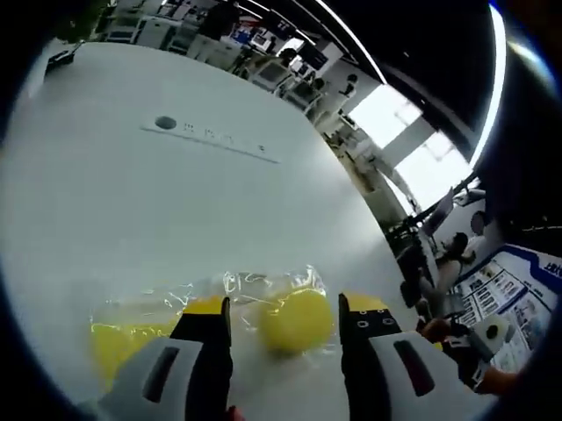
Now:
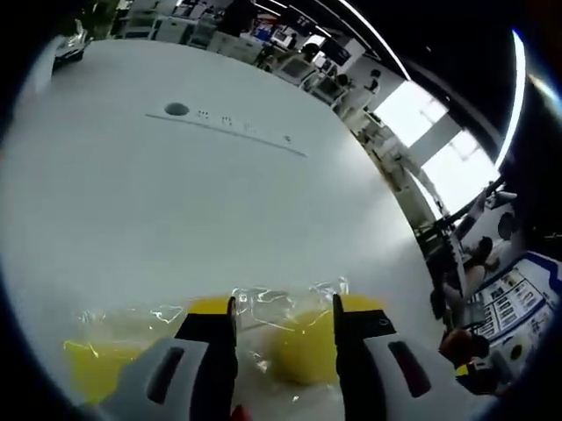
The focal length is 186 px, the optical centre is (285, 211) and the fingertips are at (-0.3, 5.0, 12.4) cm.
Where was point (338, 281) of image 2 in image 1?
[306, 268]
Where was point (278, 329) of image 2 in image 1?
[264, 303]
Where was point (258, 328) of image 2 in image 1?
[248, 304]
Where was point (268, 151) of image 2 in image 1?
[245, 160]
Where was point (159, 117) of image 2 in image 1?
[150, 129]
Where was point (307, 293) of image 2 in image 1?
[281, 276]
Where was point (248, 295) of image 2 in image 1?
[236, 276]
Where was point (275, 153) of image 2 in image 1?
[252, 162]
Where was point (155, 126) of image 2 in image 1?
[146, 138]
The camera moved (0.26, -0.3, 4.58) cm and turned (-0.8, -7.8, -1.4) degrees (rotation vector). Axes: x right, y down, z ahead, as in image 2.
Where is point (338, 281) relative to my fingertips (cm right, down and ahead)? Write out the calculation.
Same point in image 1: (306, 268)
Lens distortion: too large to triangulate
Depth by eye ≈ 21.8 cm
Right of the camera ≈ 6.8 cm
Down from the camera ≈ 8.9 cm
Offset = (right, down, depth) − fingertips = (6.8, 8.9, 21.8) − (-0.3, 5.0, 12.4) = (7.1, 3.9, 9.4) cm
Is that point where the fingertips would close? no
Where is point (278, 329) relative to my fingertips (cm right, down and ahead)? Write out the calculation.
Same point in image 1: (264, 303)
Lens distortion: too large to triangulate
Depth by eye ≈ 14.3 cm
Right of the camera ≈ -0.6 cm
Down from the camera ≈ 10.7 cm
Offset = (right, down, depth) − fingertips = (-0.6, 10.7, 14.3) − (-0.3, 5.0, 12.4) = (-0.3, 5.7, 1.9) cm
Is that point where the fingertips would close? no
